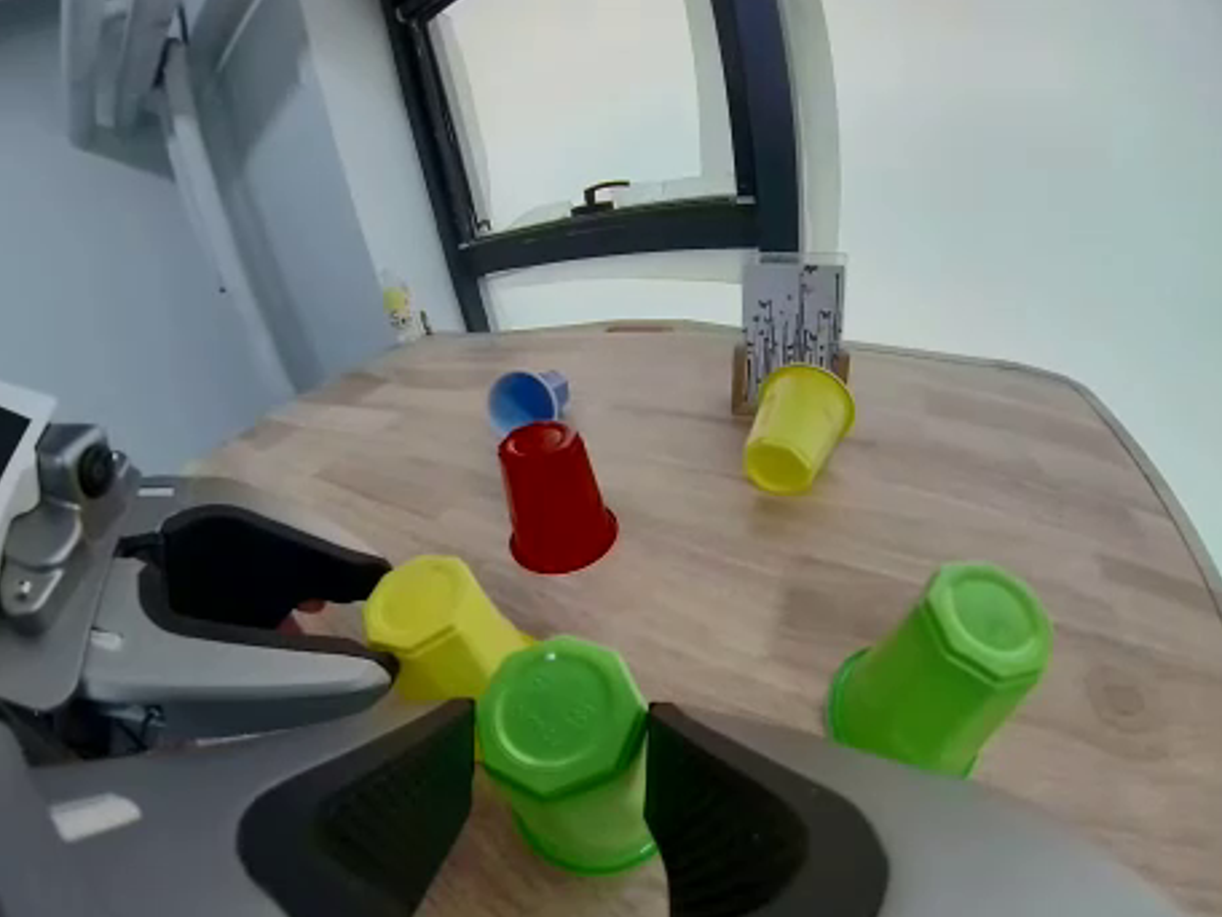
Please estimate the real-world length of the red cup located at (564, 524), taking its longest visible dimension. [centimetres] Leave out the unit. 9.0
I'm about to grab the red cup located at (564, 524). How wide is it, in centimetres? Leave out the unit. 5.2
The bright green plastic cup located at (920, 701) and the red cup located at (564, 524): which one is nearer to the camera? bright green plastic cup
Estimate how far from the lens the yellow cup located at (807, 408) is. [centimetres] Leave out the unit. 24.3
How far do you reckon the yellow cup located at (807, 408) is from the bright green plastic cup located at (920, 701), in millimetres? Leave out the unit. 199
